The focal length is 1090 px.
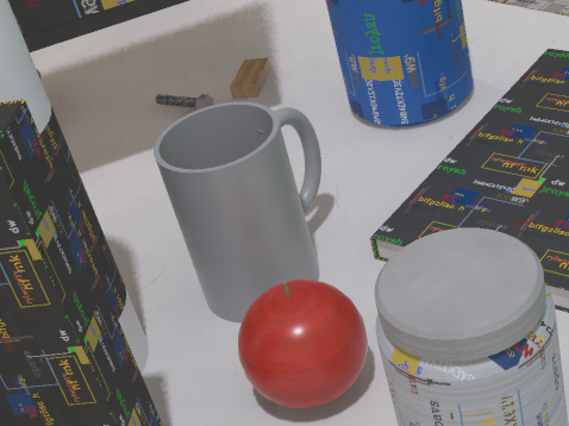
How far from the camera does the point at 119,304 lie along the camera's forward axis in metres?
0.573

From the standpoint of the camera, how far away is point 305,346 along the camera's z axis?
506 mm

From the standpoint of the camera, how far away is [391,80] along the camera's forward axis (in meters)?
0.709

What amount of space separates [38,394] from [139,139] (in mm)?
365

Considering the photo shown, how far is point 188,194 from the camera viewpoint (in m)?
0.561

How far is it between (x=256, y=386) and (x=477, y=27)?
411mm

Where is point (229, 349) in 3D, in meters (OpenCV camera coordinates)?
(-0.030, 0.074, 0.593)

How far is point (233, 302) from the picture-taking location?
600 mm

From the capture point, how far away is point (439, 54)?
704mm

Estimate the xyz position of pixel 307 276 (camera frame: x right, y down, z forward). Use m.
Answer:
(0.013, 0.036, 0.608)

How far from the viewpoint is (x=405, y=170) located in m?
0.693

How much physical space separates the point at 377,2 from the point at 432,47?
0.049 metres

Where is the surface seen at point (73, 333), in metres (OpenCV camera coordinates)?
(-0.085, 0.048, 0.441)

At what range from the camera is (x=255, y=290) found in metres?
0.593

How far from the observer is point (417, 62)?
2.299ft
